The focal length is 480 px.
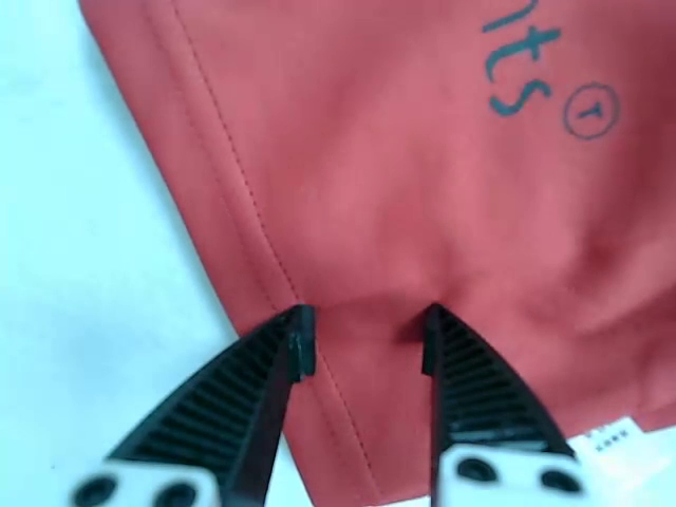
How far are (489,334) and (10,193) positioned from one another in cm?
13.2

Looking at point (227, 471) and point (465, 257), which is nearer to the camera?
point (227, 471)

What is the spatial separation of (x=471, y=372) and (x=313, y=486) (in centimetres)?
6.8

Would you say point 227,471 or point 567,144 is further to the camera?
point 567,144

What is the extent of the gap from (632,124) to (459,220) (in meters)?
0.05

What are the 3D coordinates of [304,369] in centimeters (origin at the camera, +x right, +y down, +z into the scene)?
(-0.9, 3.0, 12.4)

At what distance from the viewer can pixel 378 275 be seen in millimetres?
123

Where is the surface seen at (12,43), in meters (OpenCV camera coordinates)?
(-0.079, -0.051, 0.115)

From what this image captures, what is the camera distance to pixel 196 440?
0.279ft

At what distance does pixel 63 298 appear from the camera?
13.2 cm

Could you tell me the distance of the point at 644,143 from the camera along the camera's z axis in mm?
114

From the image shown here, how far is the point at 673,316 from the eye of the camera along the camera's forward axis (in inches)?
4.93

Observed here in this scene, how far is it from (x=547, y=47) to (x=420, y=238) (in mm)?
52

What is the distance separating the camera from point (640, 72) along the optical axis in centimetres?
11.0

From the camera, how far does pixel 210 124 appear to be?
0.11m

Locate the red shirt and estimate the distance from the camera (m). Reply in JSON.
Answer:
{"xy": [424, 157], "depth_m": 0.116}

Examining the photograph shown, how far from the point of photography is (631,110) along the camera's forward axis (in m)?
0.11
